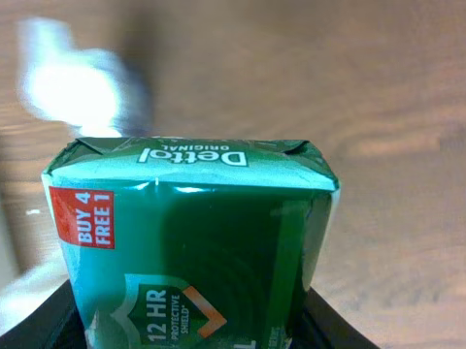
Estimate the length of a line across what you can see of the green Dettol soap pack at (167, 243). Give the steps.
Real size ≈ 4.9 cm
Edge pixels: (61, 243), (320, 243)
Size in the image = 320 - 61 = 259 px
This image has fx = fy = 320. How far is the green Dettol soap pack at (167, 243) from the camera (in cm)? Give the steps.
Depth = focal length × real size / size in the image = 320 × 4.9 / 259 = 6.1 cm
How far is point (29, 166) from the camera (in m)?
0.360
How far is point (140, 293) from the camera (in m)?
0.062
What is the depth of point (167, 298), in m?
0.063
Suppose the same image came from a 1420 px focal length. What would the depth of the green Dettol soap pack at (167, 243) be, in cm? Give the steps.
Depth = focal length × real size / size in the image = 1420 × 4.9 / 259 = 26.9 cm
